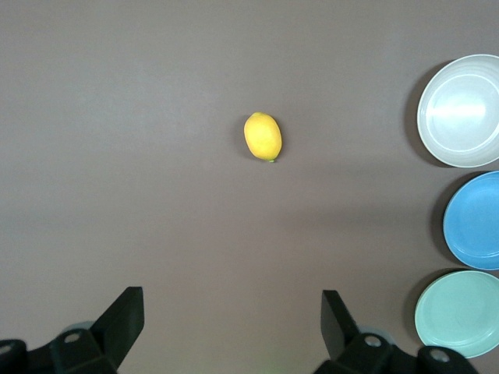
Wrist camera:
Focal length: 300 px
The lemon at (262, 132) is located 38.4 centimeters from the end effector's fingertips.
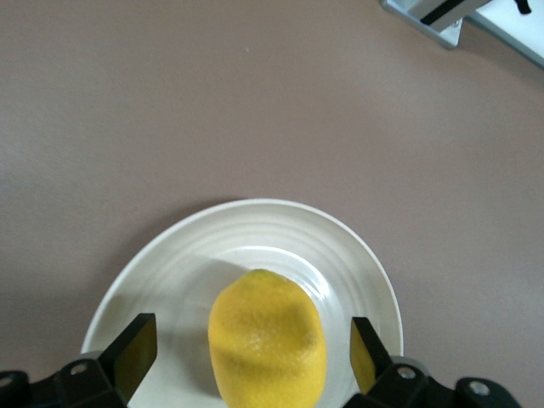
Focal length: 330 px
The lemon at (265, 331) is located 1.7 centimeters from the end effector's fingertips.
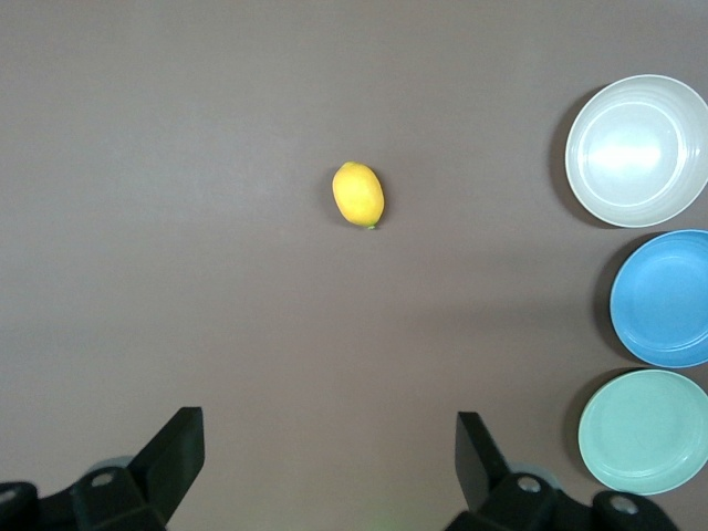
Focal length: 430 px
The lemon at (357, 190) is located 41.3 centimeters from the end effector's fingertips.
